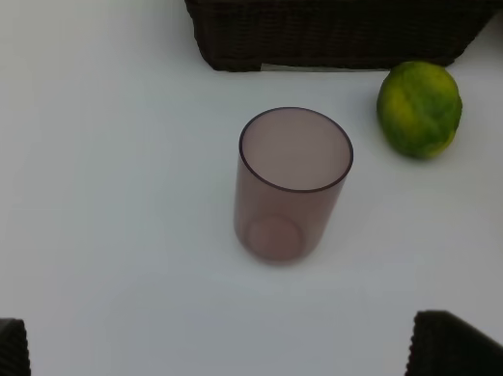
Suppose the green fruit near [420, 101] is rotated so it points at the mauve cup. Does it then point left or right in the camera's view?
A: right B: left
B
If the photo were read like a map with north at the top, which of the green fruit near [420, 101] or the mauve cup would be further south?
A: the mauve cup B: the green fruit
A
Asked which side of the green fruit near [420, 101] the mauve cup is on, which answer would be the truth, right or left?
A: left B: right
A
